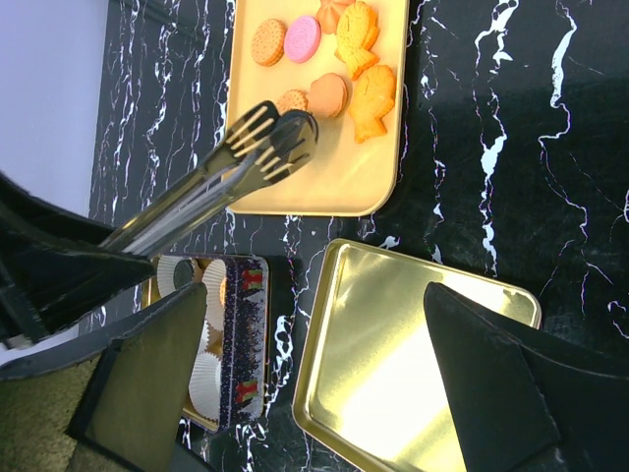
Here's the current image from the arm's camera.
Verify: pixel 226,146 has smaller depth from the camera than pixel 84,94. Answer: yes
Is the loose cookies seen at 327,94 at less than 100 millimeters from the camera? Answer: no
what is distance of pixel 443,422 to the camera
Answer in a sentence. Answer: It's roughly 279 millimeters from the lens.
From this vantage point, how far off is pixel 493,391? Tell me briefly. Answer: Depth: 91 millimeters.
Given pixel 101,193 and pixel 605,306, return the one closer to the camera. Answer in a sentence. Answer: It looks like pixel 605,306 is nearer.
